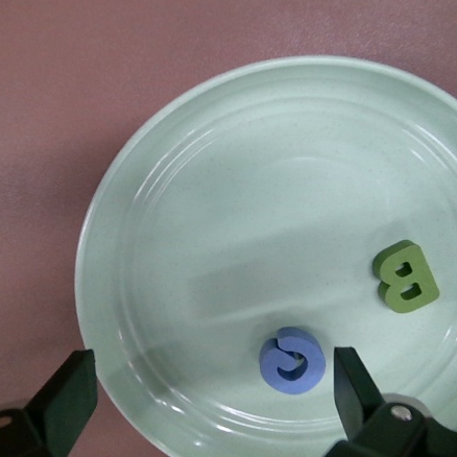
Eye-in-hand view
The breadth of the green letter at [407, 289] is about 2.4cm.
Measured from the camera, the pale mint green round plate at [240, 219] is 18.6cm away.
Measured point to point, the green letter at [407, 289] and the pale mint green round plate at [240, 219] are 8.5cm apart.
